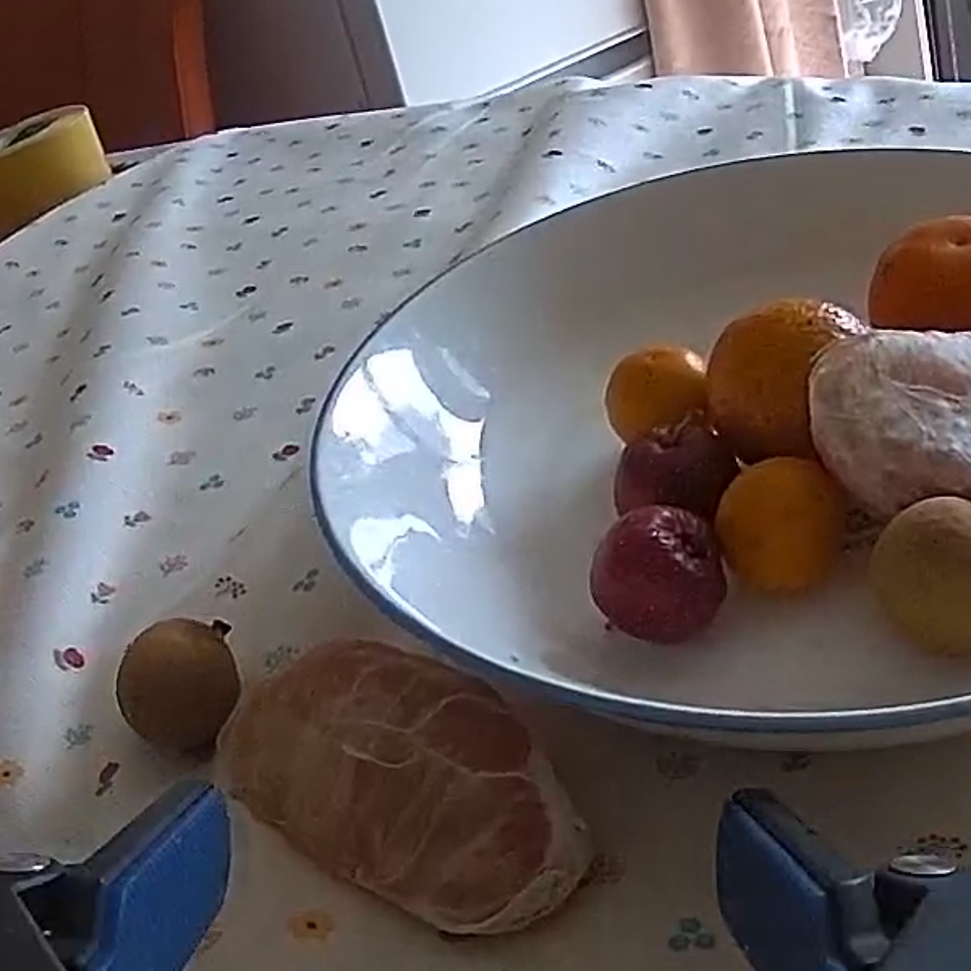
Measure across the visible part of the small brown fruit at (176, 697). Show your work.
Real size ≈ 2.6 cm
Edge pixels: (170, 749), (186, 621)
Size in the image = √((186 − 170)² + (749 − 621)²) = 129 px
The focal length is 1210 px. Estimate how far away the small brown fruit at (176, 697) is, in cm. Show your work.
Depth = focal length × real size / size in the image = 1210 × 2.6 / 129 = 24.4 cm
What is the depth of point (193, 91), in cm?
107.7
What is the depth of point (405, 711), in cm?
20.1
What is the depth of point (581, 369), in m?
0.295
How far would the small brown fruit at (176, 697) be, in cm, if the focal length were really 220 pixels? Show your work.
Depth = focal length × real size / size in the image = 220 × 2.6 / 129 = 4.4 cm
